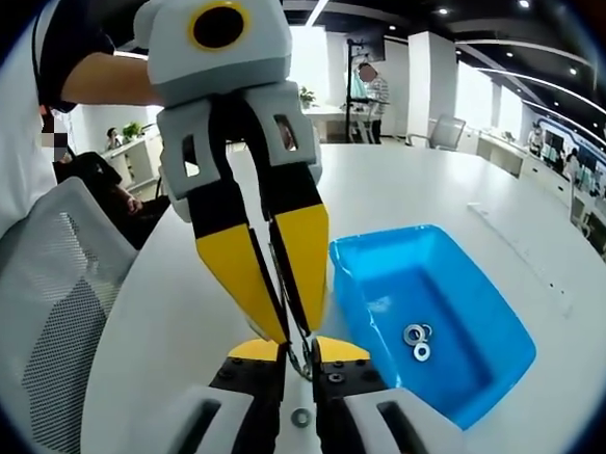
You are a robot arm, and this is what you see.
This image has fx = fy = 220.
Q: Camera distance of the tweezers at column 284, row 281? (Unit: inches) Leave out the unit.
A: 3.3
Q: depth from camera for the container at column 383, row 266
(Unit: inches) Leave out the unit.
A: 7.9
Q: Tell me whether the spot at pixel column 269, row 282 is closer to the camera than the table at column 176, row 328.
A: yes
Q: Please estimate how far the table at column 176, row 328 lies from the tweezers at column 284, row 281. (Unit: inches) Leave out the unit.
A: 5.9
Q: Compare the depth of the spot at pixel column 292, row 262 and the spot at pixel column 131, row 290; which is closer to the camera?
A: spot at pixel column 292, row 262
